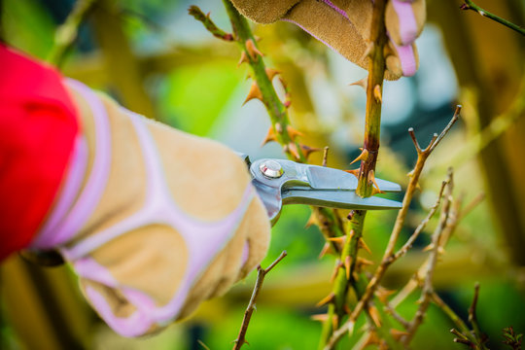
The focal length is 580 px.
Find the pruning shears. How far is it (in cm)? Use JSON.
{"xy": [311, 187], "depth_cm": 30.4}
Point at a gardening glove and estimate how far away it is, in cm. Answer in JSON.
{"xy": [152, 218], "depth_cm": 22.7}
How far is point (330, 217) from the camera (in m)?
0.342
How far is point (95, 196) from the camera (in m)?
0.221
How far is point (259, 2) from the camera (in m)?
0.286
